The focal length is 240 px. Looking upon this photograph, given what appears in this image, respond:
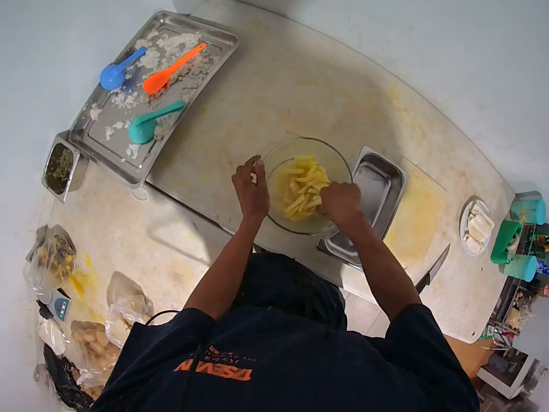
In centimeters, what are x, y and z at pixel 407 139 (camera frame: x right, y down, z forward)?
(45.0, -22.6, 70.2)

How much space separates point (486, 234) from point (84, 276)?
1580 millimetres

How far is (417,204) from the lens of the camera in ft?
2.29

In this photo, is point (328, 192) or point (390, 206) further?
point (390, 206)

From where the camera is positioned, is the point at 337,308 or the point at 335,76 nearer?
the point at 337,308

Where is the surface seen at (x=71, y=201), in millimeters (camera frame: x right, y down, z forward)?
(-729, -21, 630)

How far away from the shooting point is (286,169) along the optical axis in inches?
25.51

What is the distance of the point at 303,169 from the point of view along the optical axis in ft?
2.11

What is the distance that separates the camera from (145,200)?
2.105ft

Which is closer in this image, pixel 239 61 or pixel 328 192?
pixel 328 192

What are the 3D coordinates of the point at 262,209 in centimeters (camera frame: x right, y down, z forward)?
(-2.5, 0.7, 50.5)

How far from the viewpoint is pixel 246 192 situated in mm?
505

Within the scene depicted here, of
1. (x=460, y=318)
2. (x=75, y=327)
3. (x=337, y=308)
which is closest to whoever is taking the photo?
(x=337, y=308)

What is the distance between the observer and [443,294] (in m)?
0.70

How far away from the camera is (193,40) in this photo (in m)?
0.65

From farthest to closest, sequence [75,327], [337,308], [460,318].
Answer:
[460,318] → [75,327] → [337,308]

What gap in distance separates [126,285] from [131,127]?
0.51 meters

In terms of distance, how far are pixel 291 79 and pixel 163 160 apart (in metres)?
0.47

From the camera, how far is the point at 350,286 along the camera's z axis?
0.68m

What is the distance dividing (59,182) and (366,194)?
1.06 m

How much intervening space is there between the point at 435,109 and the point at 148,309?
121.2 cm

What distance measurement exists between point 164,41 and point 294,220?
0.77 m

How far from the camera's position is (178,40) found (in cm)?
64.5
